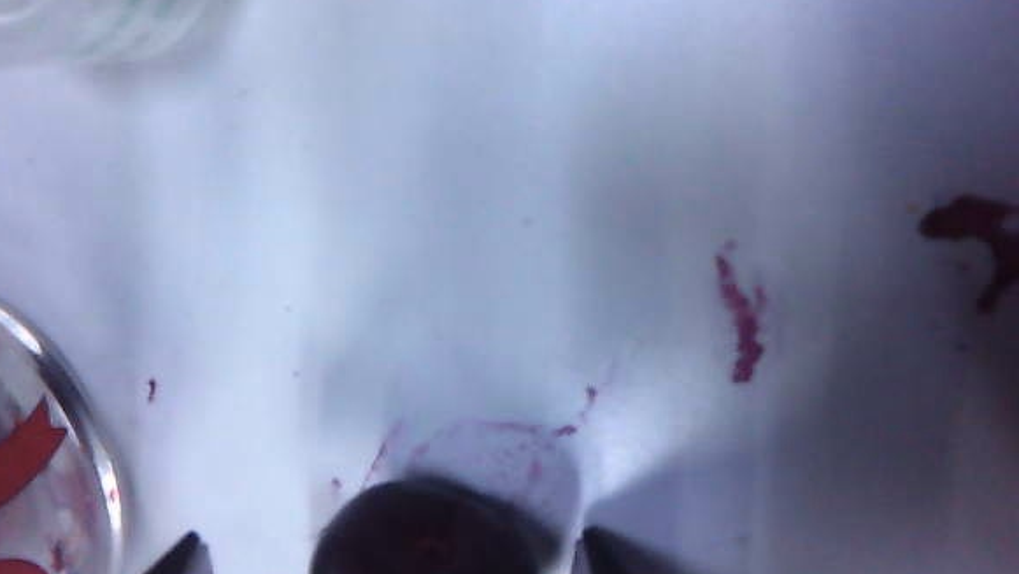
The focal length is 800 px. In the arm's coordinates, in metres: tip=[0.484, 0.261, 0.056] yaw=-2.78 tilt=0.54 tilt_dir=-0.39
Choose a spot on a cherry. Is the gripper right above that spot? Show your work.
Cherry: pixel (421, 573)
Where the gripper would land: (393, 536)
Offset right in the image ≈ 0.004 m
Offset up in the image ≈ -0.003 m
Image right, in the arm's axes = (cos(yaw), sin(yaw)) = (cos(-2.78), sin(-2.78)) = (-0.935, -0.354)
Image up, in the arm's axes = (-sin(yaw), cos(yaw)) = (0.354, -0.935)
Move = offset right * image right + offset up * image up = 0.004 * (-0.935, -0.354) + (-0.003) * (0.354, -0.935) = (-0.005, 0.001) m
Target = tip + move = (0.484, 0.261) + (-0.005, 0.001) = (0.479, 0.262) m
Distance to move = sqrt((-0.005)^2 + 0.001^2) = 0.005 m
Lined up (within 0.02 m)? 0.005 < 0.02, so yes
